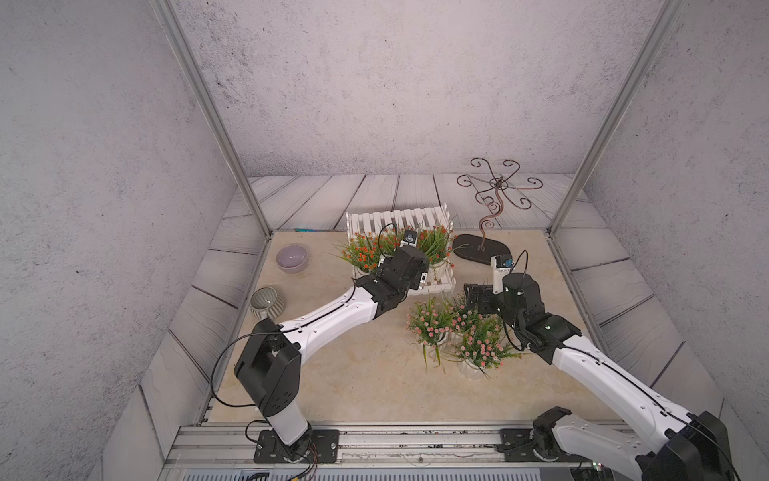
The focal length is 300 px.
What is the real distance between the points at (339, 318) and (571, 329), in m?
0.425
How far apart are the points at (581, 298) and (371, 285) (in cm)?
86.0
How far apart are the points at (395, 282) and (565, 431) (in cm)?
45.2
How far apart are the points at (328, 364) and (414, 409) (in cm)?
27.3
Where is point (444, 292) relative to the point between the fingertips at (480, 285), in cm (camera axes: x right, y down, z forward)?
-9.4, 2.2, 2.6
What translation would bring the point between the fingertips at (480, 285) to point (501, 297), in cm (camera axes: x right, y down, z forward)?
1.2, 1.5, -12.5
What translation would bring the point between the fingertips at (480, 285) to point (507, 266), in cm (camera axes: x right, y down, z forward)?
2.5, -5.6, -12.6
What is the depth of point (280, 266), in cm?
106.1
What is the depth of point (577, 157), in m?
1.024
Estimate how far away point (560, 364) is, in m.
0.538
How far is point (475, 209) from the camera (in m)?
1.200
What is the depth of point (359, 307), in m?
0.553
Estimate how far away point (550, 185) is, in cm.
111.9
